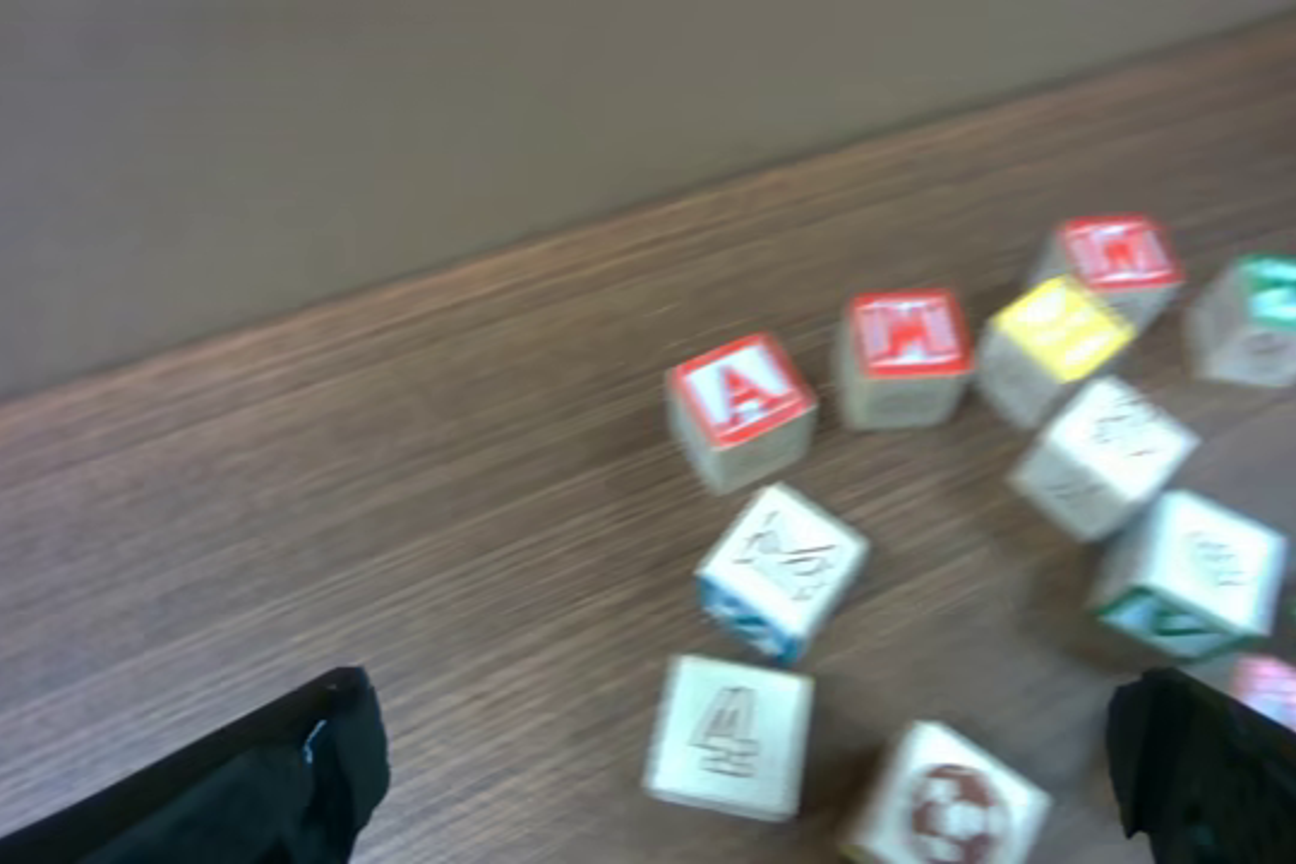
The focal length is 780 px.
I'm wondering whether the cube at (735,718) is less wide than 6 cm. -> Yes.
